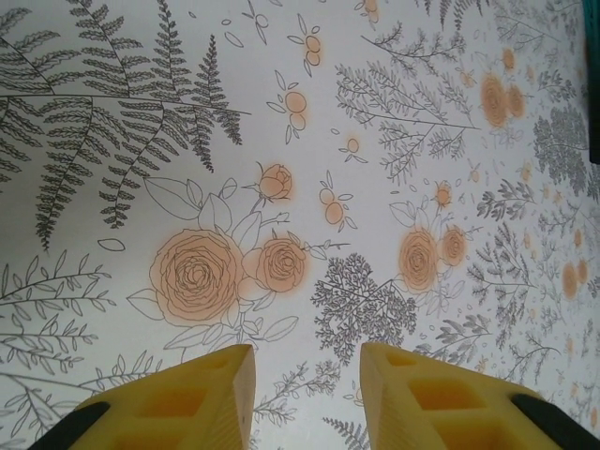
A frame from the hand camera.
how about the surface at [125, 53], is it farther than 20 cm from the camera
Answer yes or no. no
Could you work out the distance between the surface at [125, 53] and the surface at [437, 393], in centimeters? about 15.5 cm
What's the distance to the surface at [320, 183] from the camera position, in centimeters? about 19.4 cm
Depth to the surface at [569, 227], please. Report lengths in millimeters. about 397 mm
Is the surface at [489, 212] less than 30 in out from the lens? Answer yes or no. yes
